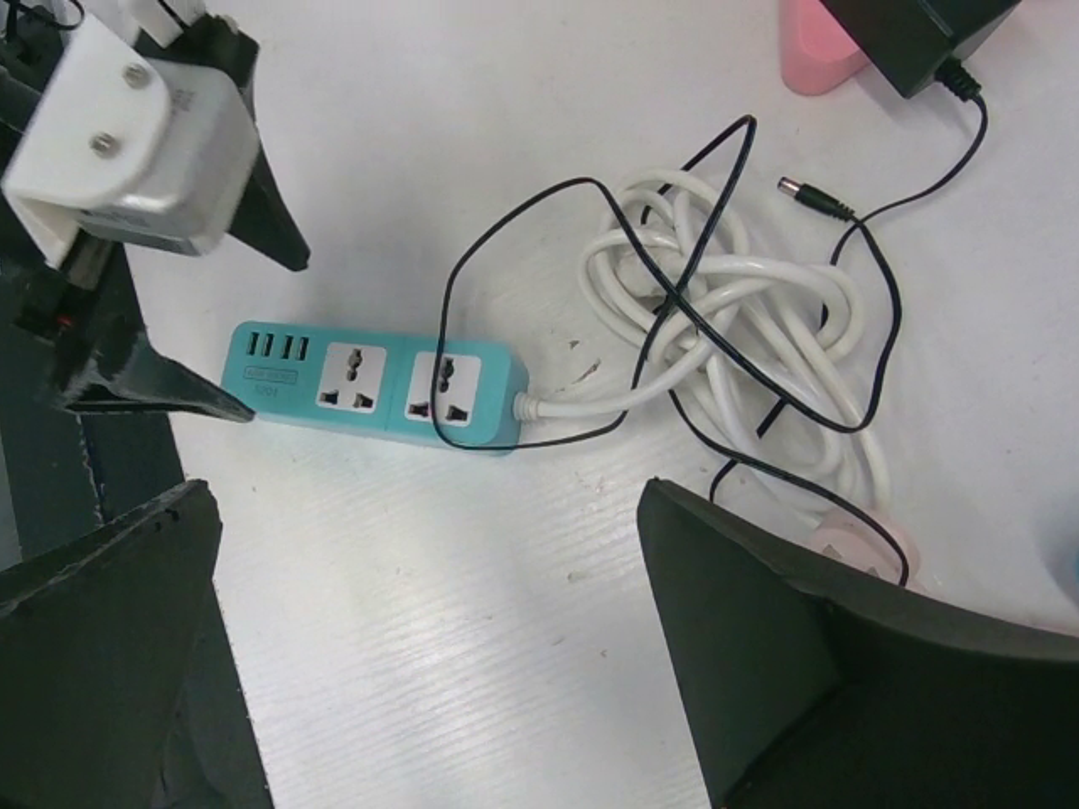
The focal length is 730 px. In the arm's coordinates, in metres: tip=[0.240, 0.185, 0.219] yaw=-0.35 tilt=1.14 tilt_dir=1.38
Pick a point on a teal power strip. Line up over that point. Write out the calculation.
Teal power strip: at (338, 380)
Spot straight below the gripper: (581, 544)
Gap right in the image ≈ -0.111 m
Gap up in the image ≈ 0.082 m
Image right, in the arm's axes = (cos(yaw), sin(yaw)) = (cos(-0.35), sin(-0.35)) = (0.939, -0.343)
Image up, in the arm's axes = (-sin(yaw), cos(yaw)) = (0.343, 0.939)
Move = gap right × image right + gap up × image up = -0.111 × (0.939, -0.343) + 0.082 × (0.343, 0.939) = (-0.076, 0.115) m
New position = tip + move = (0.240, 0.185) + (-0.076, 0.115) = (0.164, 0.300) m
Length of the move = √((-0.076)² + 0.115²) = 0.138 m
Already lined up (within 0.02 m)? 0.138 ≥ 0.02, so no
